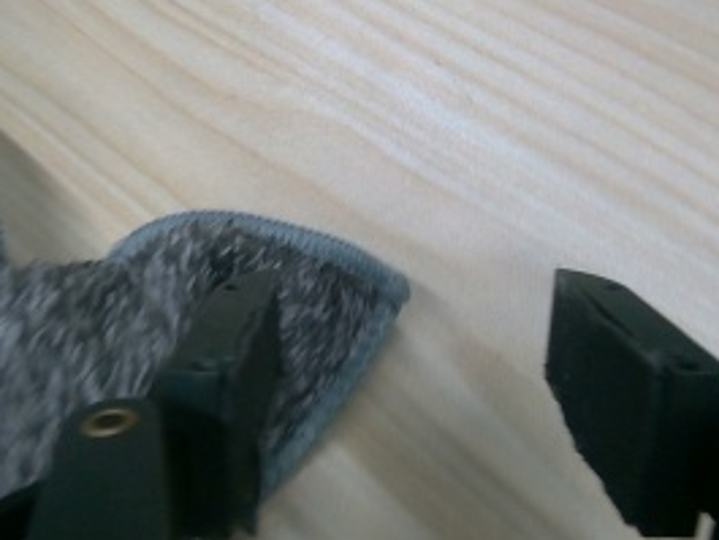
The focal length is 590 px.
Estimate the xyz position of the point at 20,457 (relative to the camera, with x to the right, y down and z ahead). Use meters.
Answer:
(-0.061, 0.034, 0.106)

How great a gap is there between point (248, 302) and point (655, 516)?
0.200 feet

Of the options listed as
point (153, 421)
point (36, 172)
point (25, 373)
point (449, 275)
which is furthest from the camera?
point (36, 172)

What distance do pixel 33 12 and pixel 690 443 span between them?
198mm

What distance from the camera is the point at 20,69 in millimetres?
169

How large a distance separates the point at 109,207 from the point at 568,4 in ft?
0.430

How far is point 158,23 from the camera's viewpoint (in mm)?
168

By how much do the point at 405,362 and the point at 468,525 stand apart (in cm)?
3.6

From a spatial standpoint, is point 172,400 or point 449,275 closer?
point 172,400

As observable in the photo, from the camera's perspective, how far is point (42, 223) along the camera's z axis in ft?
0.500

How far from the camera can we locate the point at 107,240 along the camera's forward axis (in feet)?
0.488

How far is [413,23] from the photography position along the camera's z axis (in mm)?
158

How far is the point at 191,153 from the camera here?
0.154m

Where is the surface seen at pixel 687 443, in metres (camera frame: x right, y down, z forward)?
(0.039, 0.021, 0.069)

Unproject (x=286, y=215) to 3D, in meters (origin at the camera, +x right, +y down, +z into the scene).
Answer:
(-0.018, -0.013, 0.145)

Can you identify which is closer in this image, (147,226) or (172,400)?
(172,400)

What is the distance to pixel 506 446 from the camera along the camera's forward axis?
0.403ft

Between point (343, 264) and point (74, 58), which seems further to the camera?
point (74, 58)

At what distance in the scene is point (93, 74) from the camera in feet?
0.543

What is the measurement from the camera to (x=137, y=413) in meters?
0.067

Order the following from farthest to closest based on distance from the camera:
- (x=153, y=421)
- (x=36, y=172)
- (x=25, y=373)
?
(x=36, y=172) > (x=25, y=373) > (x=153, y=421)

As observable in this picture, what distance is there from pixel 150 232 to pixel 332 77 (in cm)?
6.2

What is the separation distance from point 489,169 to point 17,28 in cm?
14.4
